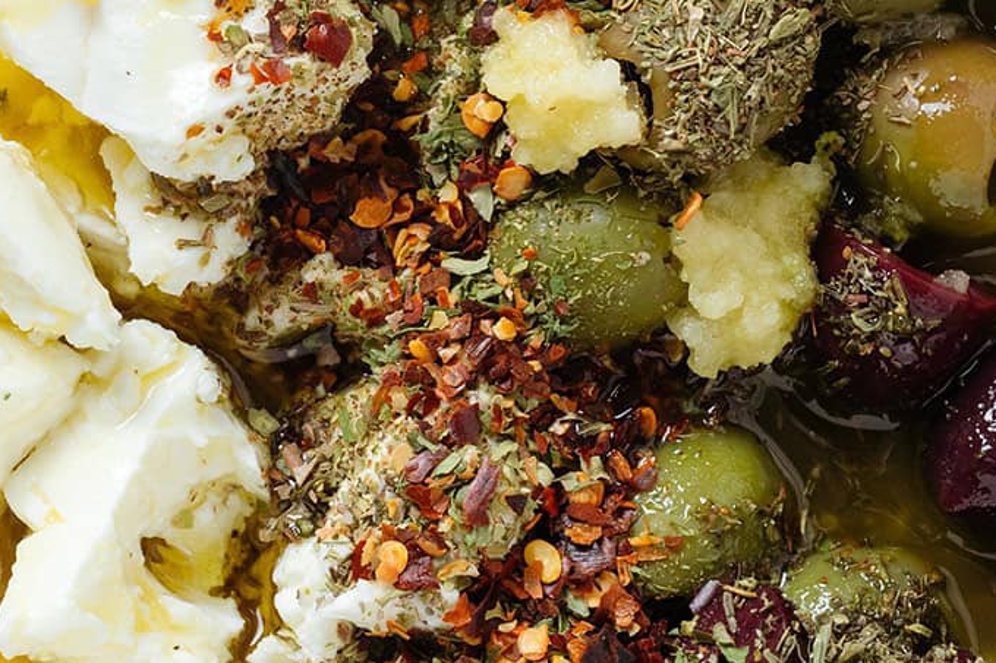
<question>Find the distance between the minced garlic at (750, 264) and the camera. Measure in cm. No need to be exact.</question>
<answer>29</answer>
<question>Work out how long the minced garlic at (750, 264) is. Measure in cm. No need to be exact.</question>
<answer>2</answer>
